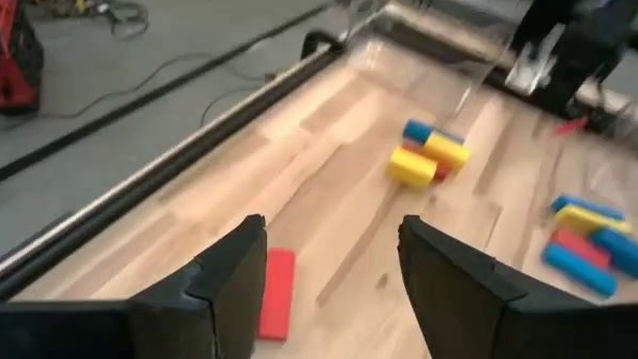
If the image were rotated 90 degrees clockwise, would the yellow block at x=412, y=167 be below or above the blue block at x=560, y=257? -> Above
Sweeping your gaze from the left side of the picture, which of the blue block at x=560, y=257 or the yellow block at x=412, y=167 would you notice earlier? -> The yellow block
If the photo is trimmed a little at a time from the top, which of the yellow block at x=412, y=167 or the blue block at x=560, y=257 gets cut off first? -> The yellow block
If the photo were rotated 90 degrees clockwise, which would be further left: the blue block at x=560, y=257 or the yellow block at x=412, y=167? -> The blue block
